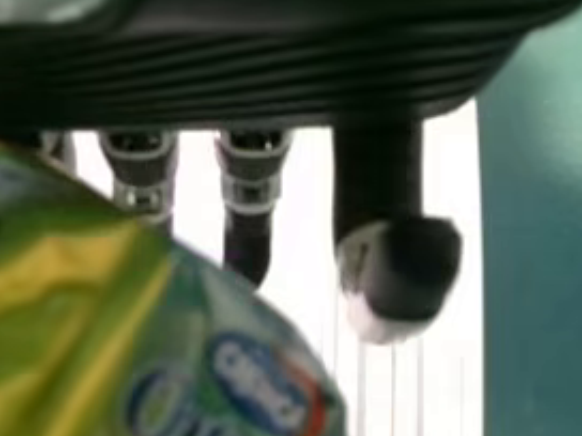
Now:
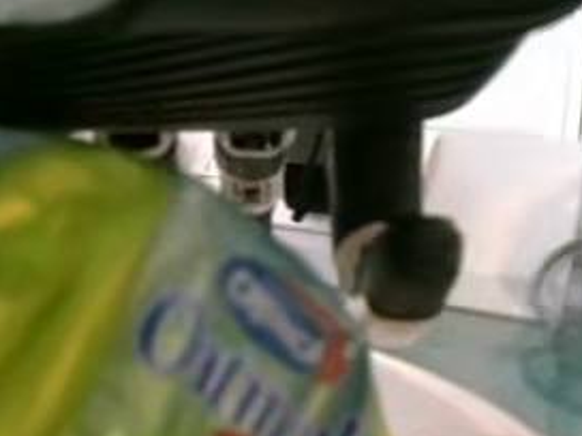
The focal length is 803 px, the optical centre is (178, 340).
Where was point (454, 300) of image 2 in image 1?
out of view
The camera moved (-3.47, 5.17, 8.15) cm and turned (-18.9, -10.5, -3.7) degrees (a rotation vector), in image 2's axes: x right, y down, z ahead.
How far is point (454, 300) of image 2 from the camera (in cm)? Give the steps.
Match in image 1: out of view, so can't triangulate
Estimated depth ≈ 39.6 cm
